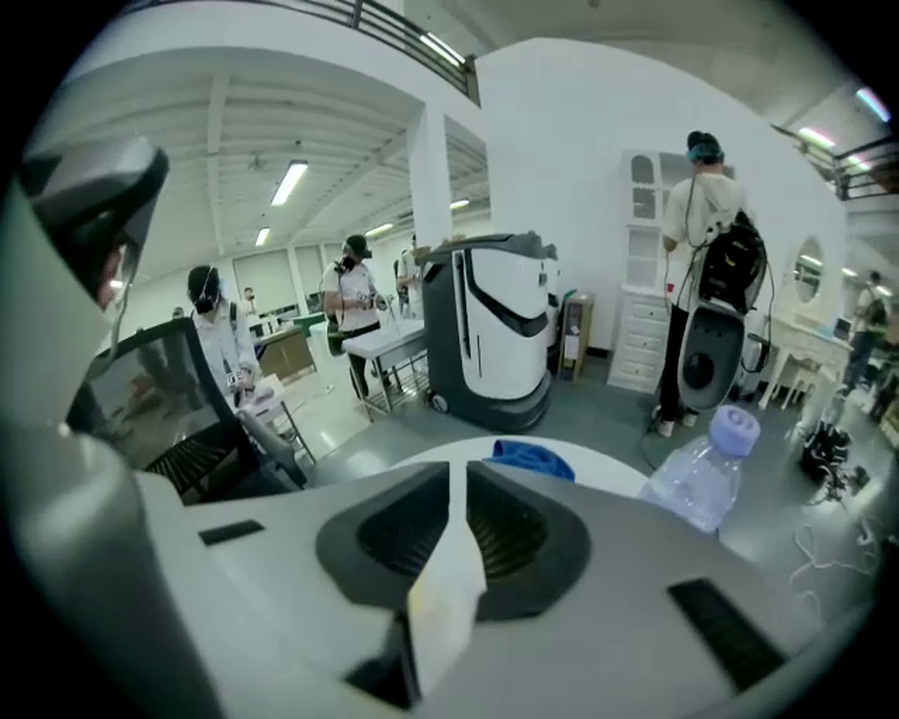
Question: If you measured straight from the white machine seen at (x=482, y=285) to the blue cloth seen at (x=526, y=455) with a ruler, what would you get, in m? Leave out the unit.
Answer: 0.829

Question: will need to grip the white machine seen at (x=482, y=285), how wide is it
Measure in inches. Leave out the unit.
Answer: 26.0

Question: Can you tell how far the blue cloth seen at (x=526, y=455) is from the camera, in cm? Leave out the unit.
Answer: 25.9

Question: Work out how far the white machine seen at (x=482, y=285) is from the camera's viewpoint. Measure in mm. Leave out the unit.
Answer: 947

